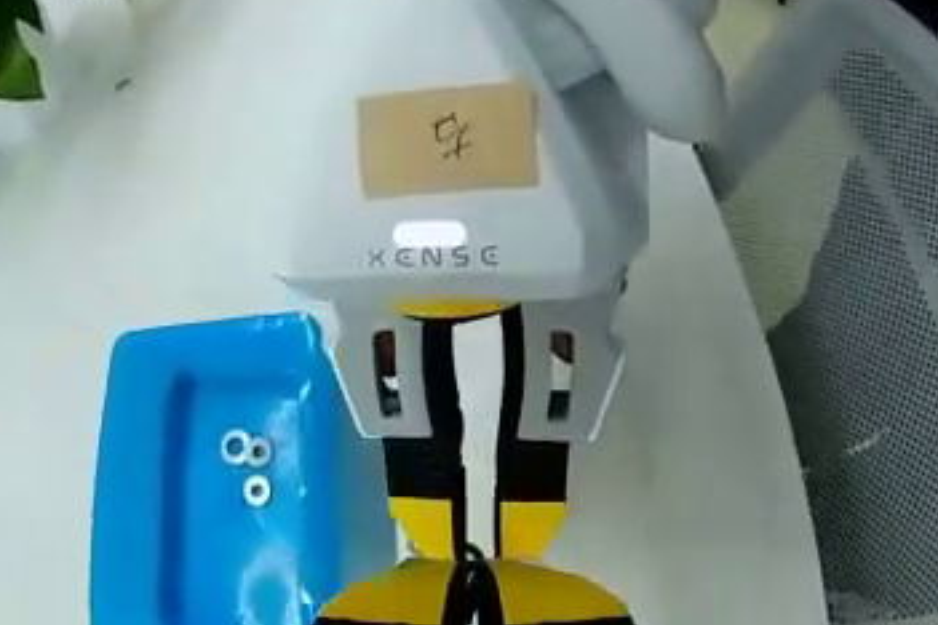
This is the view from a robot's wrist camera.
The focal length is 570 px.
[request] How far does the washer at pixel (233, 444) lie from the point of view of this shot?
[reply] about 28.1 cm
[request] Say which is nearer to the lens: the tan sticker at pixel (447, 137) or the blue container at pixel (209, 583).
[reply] the tan sticker
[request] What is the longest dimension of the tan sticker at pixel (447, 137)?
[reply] about 2.5 cm
